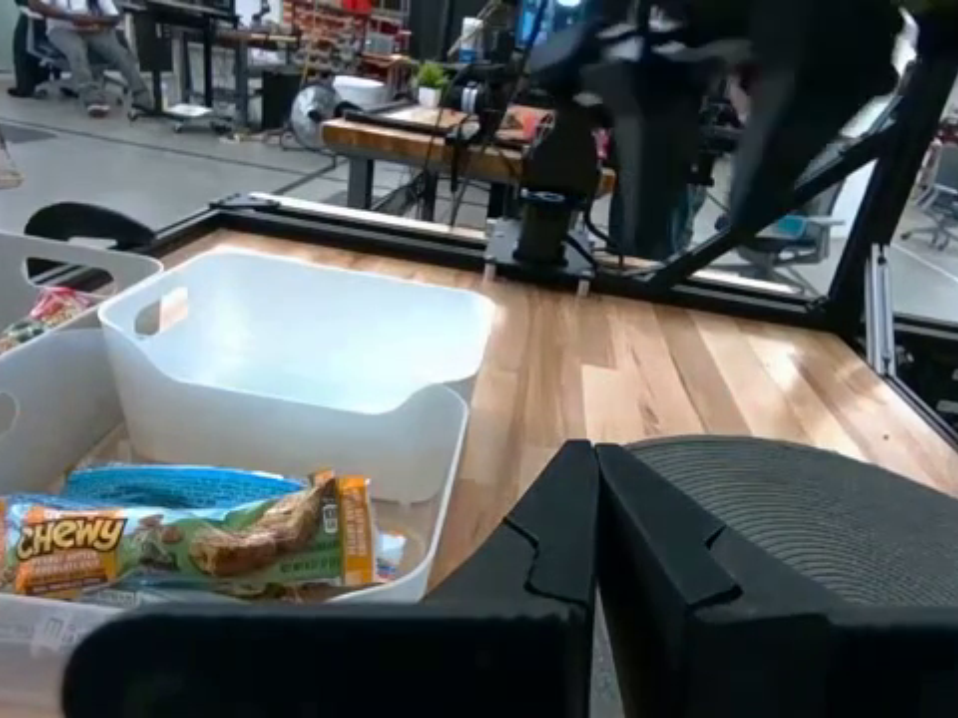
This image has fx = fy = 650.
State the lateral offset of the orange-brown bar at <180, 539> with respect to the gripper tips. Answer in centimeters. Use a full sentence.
Measured left/right from the fingertips, the orange-brown bar at <180, 539> sits 14.2cm to the left.
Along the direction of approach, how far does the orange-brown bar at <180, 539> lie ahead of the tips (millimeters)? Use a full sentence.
In the gripper's forward direction, the gap from the tips to the orange-brown bar at <180, 539> measures 99mm.
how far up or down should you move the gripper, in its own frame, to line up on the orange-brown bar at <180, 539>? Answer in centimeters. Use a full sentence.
The gripper's vertical error to the orange-brown bar at <180, 539>, expressed in its own frame, is 8.3cm down.
